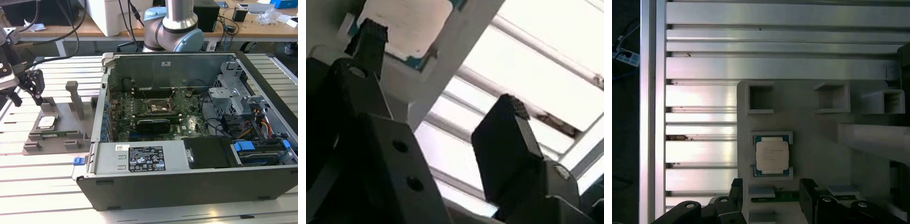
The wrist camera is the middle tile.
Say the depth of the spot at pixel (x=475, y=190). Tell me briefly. The camera is separated from the spot at pixel (x=475, y=190) by 0.328 metres.
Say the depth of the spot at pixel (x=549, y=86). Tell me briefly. The camera is separated from the spot at pixel (x=549, y=86) by 0.283 metres.
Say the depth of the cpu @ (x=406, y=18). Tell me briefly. The camera is separated from the cpu @ (x=406, y=18) by 0.230 metres.
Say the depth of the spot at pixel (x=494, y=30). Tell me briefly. The camera is separated from the spot at pixel (x=494, y=30) by 0.259 metres.
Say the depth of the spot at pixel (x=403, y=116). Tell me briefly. The camera is separated from the spot at pixel (x=403, y=116) by 0.259 metres.
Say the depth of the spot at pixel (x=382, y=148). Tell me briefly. The camera is separated from the spot at pixel (x=382, y=148) by 0.084 metres.
